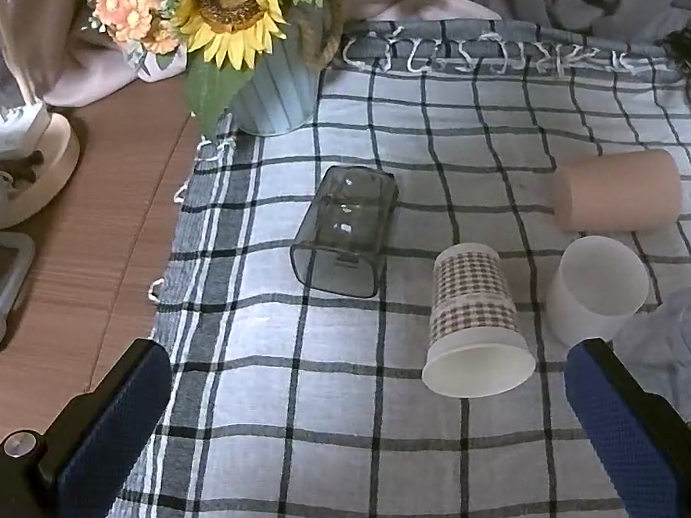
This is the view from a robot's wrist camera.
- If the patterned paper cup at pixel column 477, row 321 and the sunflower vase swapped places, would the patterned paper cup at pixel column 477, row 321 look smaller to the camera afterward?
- Yes.
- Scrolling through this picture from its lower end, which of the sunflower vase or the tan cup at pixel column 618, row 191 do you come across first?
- The tan cup.
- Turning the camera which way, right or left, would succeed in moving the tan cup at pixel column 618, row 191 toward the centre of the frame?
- Right.
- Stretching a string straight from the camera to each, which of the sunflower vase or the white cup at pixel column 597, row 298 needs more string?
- The sunflower vase.
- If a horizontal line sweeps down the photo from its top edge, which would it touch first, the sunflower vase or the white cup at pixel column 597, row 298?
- The sunflower vase.
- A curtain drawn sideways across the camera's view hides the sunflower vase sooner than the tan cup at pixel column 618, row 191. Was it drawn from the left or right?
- Left.
